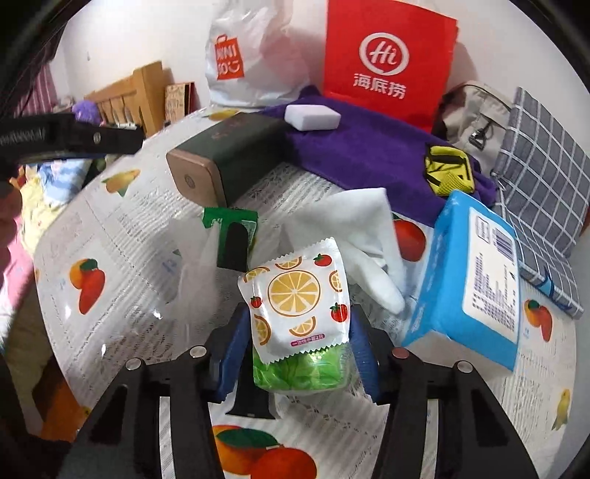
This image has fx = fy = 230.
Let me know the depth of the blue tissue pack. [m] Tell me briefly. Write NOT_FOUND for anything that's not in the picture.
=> The blue tissue pack has a depth from the camera of 0.124 m.
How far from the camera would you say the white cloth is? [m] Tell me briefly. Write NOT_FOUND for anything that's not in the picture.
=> The depth of the white cloth is 0.170 m.
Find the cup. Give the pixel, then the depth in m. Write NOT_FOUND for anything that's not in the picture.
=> NOT_FOUND
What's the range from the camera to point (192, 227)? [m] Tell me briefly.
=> From the lens, point (192, 227) is about 0.178 m away.
